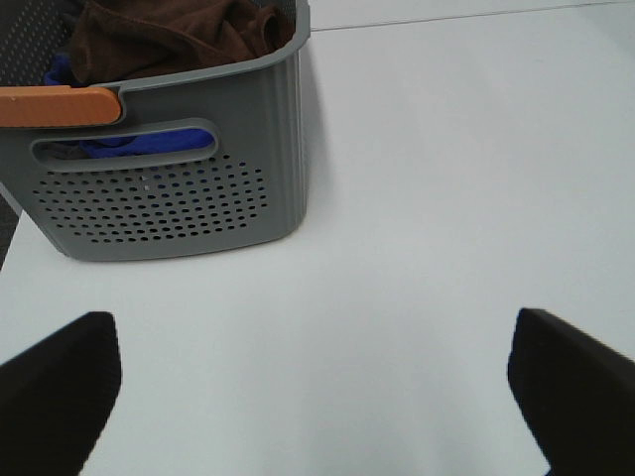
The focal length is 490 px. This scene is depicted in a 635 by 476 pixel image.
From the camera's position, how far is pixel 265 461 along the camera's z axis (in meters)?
0.325

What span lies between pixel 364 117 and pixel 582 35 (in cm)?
33.8

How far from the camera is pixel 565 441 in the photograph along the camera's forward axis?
0.100 m

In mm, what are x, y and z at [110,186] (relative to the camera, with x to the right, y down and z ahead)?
(-148, -21, 356)

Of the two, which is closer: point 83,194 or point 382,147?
point 83,194

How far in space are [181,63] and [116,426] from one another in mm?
305

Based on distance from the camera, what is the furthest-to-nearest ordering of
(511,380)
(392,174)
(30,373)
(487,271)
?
(392,174) → (487,271) → (511,380) → (30,373)

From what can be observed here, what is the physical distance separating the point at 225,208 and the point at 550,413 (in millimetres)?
314

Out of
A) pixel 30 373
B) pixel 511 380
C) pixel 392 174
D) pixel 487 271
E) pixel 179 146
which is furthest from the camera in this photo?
pixel 392 174

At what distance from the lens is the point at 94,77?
1.527 feet

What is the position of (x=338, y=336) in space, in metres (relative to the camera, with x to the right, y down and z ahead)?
(0.018, 0.093, 0.381)

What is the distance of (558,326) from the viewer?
10.6cm

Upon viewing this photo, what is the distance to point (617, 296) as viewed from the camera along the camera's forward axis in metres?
0.393

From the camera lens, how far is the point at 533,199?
46.4 centimetres

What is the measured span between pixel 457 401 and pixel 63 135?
316 mm

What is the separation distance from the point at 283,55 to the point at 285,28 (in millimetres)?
162

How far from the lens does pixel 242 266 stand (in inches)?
16.88

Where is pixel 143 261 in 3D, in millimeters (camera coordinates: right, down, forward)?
(-154, 40, 438)

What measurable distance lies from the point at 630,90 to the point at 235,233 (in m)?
0.487

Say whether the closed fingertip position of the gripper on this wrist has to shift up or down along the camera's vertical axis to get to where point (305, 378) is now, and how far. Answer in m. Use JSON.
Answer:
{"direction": "down", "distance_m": 0.087}

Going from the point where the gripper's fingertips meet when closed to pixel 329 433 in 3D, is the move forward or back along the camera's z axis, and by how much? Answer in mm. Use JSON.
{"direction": "forward", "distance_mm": 213}

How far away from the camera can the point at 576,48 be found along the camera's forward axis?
24.98 inches

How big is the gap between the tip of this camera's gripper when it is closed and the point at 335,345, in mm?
264

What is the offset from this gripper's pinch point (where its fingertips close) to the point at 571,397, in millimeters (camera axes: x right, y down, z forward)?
(50, 4, -23)

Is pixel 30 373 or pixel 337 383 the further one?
pixel 337 383

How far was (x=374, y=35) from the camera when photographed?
675 millimetres

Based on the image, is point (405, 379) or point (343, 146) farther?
point (343, 146)
